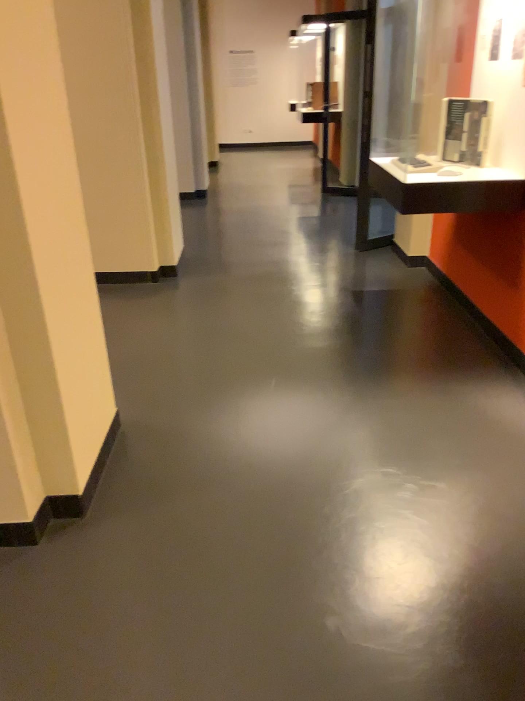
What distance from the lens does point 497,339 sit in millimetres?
3189

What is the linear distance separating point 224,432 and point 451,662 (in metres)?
1.26

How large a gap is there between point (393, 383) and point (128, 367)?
1.37 m

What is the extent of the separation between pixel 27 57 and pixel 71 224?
54 centimetres

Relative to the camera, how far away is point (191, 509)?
2.04 metres

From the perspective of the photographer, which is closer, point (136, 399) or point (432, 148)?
point (136, 399)

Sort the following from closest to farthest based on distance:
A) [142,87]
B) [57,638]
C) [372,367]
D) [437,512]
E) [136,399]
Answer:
[57,638]
[437,512]
[136,399]
[372,367]
[142,87]

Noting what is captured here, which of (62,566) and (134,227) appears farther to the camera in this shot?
(134,227)

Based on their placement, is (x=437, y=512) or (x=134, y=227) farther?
(x=134, y=227)

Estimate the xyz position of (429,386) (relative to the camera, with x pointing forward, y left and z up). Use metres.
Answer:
(2.78, -0.81, -0.21)

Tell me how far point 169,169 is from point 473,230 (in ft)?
7.29

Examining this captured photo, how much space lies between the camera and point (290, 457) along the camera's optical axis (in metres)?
2.30

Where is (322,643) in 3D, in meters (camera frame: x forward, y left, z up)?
(1.53, -0.16, -0.80)

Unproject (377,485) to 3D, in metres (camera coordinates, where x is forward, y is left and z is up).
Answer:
(2.12, -0.43, -0.52)

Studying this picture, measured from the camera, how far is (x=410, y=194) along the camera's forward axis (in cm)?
285

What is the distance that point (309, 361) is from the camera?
10.0 feet

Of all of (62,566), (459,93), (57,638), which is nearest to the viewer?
(57,638)

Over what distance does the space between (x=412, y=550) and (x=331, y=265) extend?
3.01 meters

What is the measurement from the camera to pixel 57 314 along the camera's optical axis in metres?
1.81

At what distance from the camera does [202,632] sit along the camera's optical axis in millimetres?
1571

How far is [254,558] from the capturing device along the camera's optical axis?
1.81 m

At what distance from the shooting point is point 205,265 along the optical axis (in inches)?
183

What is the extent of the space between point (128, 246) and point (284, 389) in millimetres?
2041
